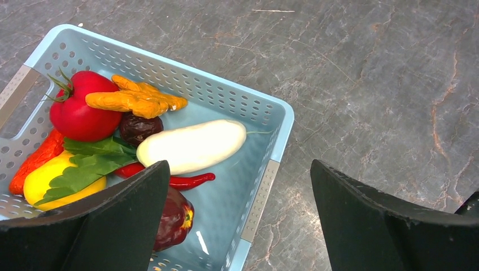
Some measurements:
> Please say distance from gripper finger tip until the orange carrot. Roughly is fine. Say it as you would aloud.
twenty-seven centimetres
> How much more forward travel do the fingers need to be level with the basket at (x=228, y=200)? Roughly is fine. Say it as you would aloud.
five centimetres
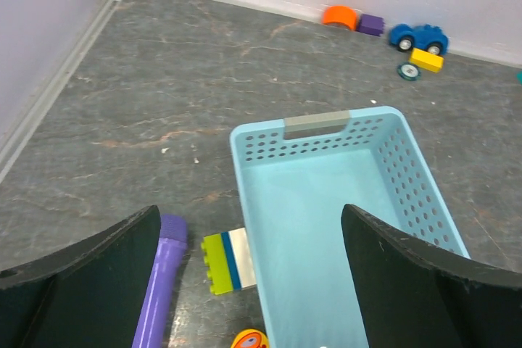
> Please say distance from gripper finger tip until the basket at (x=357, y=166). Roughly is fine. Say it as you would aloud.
thirty-two centimetres
